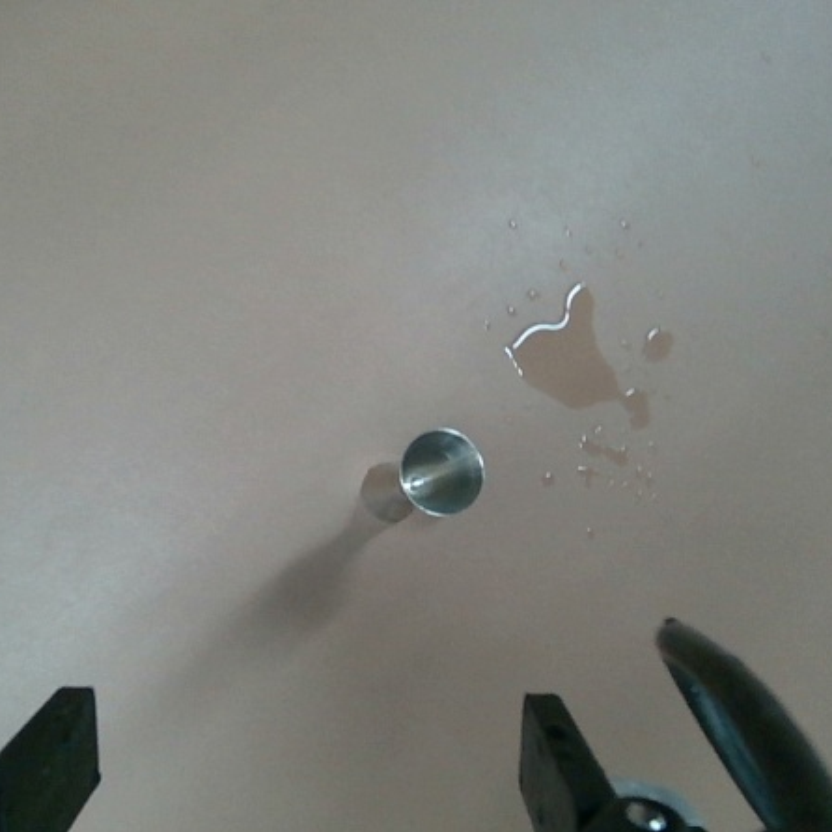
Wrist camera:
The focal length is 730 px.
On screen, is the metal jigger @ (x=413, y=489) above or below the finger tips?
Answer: The metal jigger @ (x=413, y=489) appears above the finger tips in the 2D image.
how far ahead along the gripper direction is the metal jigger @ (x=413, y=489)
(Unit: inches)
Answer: About 9.6 inches, forward only.
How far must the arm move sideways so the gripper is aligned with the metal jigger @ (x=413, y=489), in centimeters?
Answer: 4.3 centimeters to the right, roughly.
